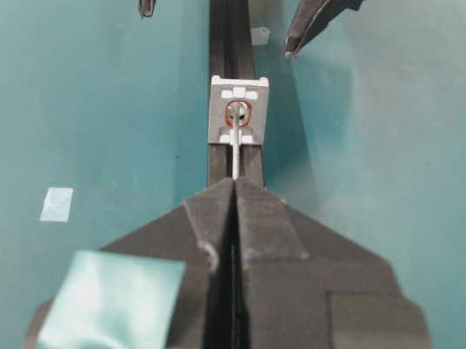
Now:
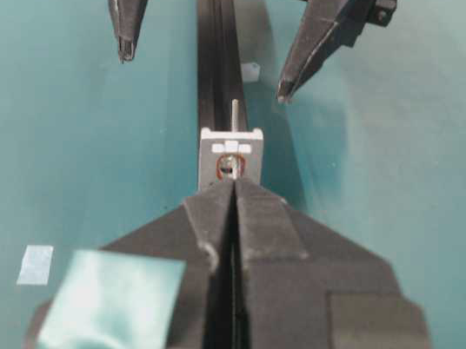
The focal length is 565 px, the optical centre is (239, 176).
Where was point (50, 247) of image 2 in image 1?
[70, 190]
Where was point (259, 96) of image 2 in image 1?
[267, 55]
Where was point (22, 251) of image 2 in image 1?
[43, 192]
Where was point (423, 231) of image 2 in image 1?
[419, 182]
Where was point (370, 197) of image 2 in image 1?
[370, 150]
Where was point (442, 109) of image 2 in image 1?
[442, 71]
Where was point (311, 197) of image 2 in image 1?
[314, 149]
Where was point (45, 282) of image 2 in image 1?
[66, 219]
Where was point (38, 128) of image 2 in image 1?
[56, 81]
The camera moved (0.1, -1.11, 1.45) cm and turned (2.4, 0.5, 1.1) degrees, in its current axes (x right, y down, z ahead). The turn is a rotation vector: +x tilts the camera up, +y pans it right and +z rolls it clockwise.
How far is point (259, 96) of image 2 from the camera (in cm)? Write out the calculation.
Match in image 1: (267, 55)
Lens distortion: small
Without the rotation = (267, 55) rotated by (-2.4, -0.5, -1.1) degrees = (260, 79)
Disparity in y = 79 − 96 = -17 px
Pixels from centre = 79 − 176 = -97 px
Depth = (focal length × move down − pixels from centre × move ahead) / disparity = (565 × (-1.11) − (-97) × 1.45) / (-17) = (-627.15 − (-140.65)) / (-17) = -486.5 / (-17) = 28.6 cm
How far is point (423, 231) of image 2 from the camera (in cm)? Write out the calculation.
Match in image 1: (419, 182)
Lens distortion: small
Without the rotation = (419, 182) rotated by (-2.4, -0.5, -1.1) degrees = (414, 202)
Disparity in y = 202 − 231 = -29 px
Pixels from centre = 202 − 176 = 26 px
Depth = (focal length × move down − pixels from centre × move ahead) / disparity = (565 × (-1.11) − 26 × 1.45) / (-29) = (-627.15 − 37.7) / (-29) = -664.85 / (-29) = 22.9 cm
